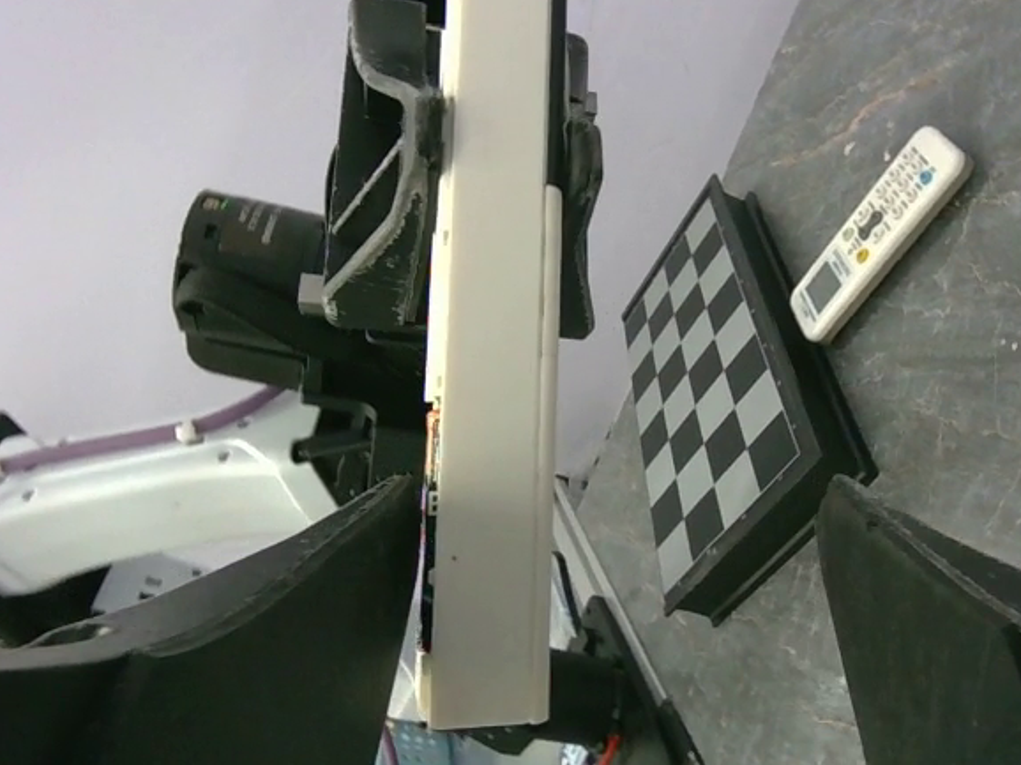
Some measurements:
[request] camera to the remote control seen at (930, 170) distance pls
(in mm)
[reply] 404 millimetres, roughly.
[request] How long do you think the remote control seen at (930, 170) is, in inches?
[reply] 5.0 inches, roughly.
